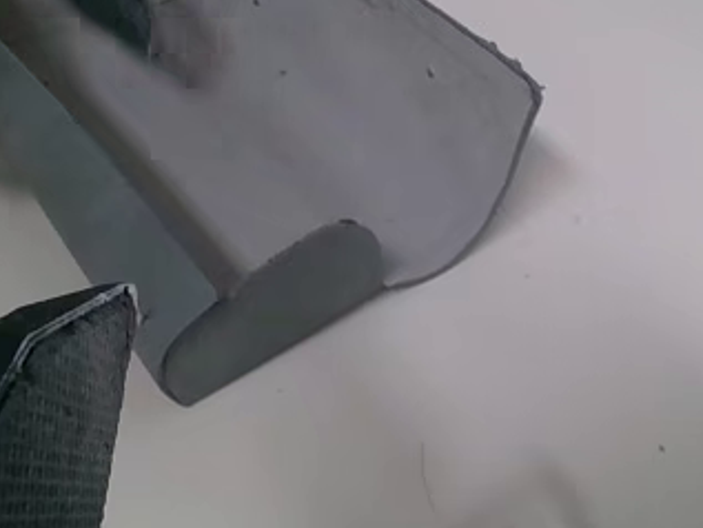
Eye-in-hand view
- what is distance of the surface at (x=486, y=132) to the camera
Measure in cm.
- Depth: 22.5 cm.
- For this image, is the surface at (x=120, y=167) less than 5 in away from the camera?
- No.
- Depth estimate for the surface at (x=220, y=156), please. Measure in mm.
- Roughly 242 mm.
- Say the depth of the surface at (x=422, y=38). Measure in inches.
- I'd say 9.3 in.
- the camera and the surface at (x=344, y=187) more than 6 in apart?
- Yes.
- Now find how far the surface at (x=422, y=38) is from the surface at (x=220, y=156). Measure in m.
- 0.063 m
